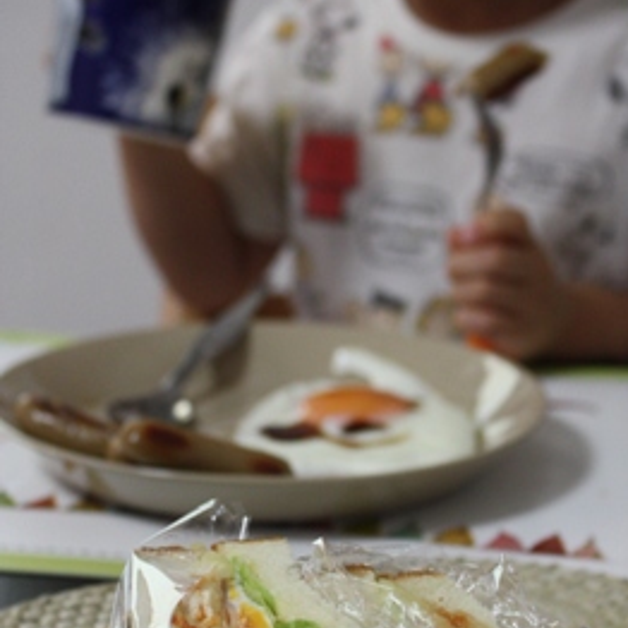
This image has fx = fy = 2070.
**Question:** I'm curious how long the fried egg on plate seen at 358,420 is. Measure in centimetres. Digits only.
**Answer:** 9.3

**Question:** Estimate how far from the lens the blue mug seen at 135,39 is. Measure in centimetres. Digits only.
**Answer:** 91.2

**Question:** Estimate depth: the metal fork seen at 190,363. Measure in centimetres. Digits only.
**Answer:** 92.4

